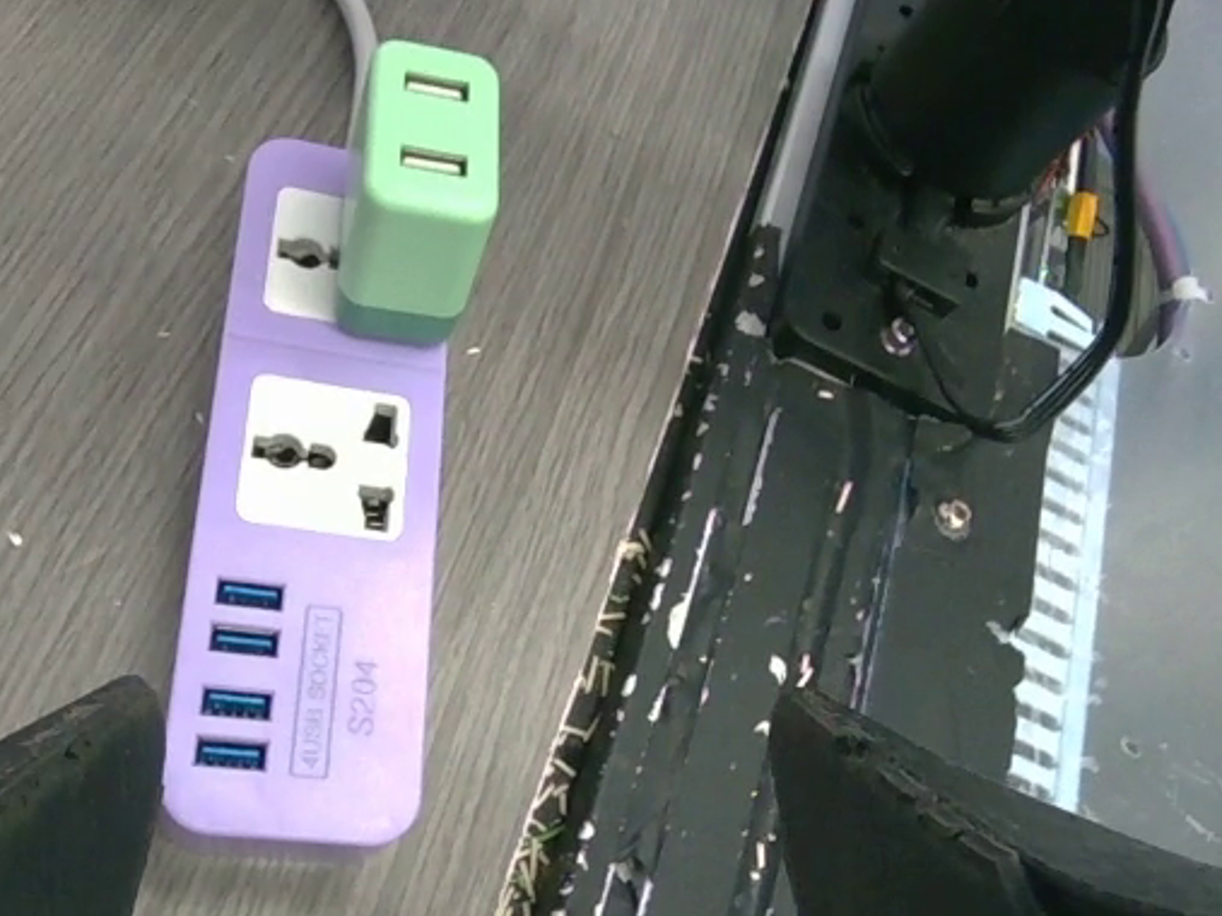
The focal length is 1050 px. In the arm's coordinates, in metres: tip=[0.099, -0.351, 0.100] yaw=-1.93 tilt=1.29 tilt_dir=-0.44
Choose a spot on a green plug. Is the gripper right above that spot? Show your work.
Green plug: at (420, 189)
Where the gripper would land: (395, 783)
Error right in the picture ≈ -0.008 m, after correcting for the viewing angle (in raw pixels, the point is right of the landing spot)
Error up in the picture ≈ 0.096 m
Picture right, in the arm's axes = (cos(yaw), sin(yaw)) = (cos(-1.93), sin(-1.93)) = (-0.352, -0.936)
Picture up, in the arm's axes = (-sin(yaw), cos(yaw)) = (0.936, -0.352)
Move = error right * picture right + error up * picture up = -0.008 * (-0.352, -0.936) + 0.096 * (0.936, -0.352) = (0.093, -0.026) m
New position = tip + move = (0.099, -0.351) + (0.093, -0.026) = (0.192, -0.377) m
Distance to move = sqrt(0.093^2 + (-0.026)^2) = 0.097 m
Lined up (within 0.02 m)? 0.097 >= 0.02, so no
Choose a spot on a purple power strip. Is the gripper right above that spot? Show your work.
Purple power strip: at (292, 767)
Where the gripper would land: (395, 783)
Error right in the picture ≈ -0.020 m
Error up in the picture ≈ 0.001 m
Picture right, in the arm's axes = (cos(yaw), sin(yaw)) = (cos(-1.93), sin(-1.93)) = (-0.352, -0.936)
Picture up, in the arm's axes = (-sin(yaw), cos(yaw)) = (0.936, -0.352)
Move = error right * picture right + error up * picture up = -0.020 * (-0.352, -0.936) + 0.001 * (0.936, -0.352) = (0.008, 0.018) m
New position = tip + move = (0.099, -0.351) + (0.008, 0.018) = (0.107, -0.333) m
Distance to move = sqrt(0.008^2 + 0.018^2) = 0.01970 m
Lined up (within 0.02 m)? 0.01970 < 0.02, so yes
